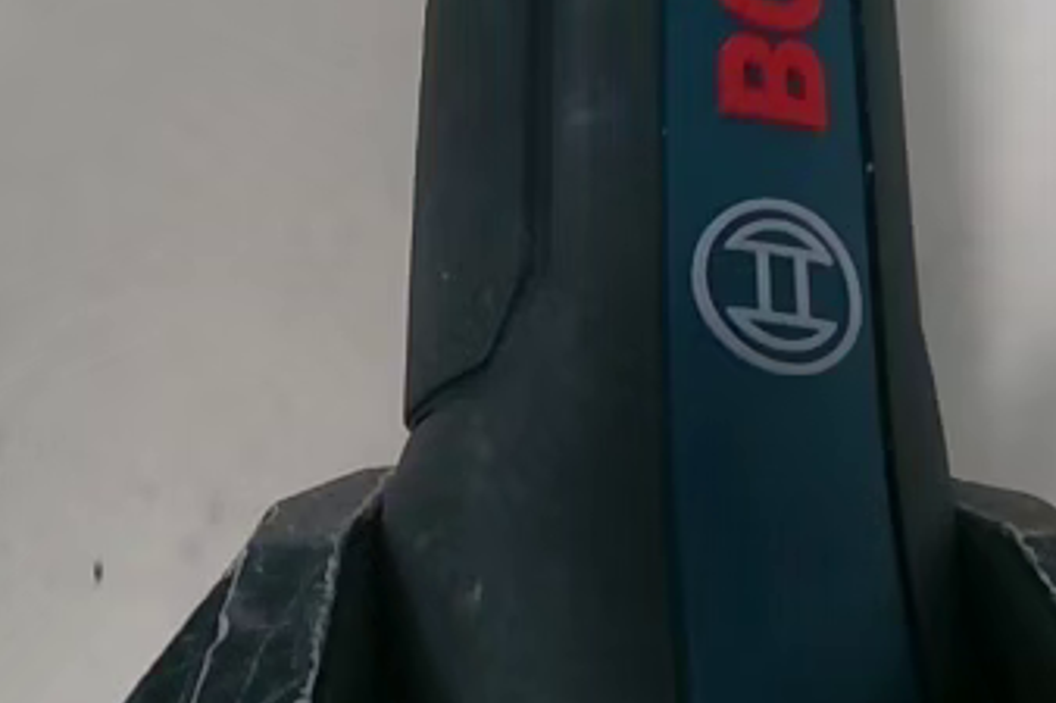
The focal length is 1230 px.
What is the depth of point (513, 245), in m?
0.081
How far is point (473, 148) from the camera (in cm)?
8.6
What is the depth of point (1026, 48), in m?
0.116
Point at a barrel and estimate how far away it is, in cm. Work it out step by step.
Position in the image: (767, 95)
Edges: (408, 373), (930, 369)
Apparent size = √((930 − 408)² + (373 − 369)²) = 522 px
Actual size ≈ 3.5 cm
Distance from the camera = focal length × actual size ÷ apparent size = 1230 × 3.5 ÷ 522 = 8.2 cm
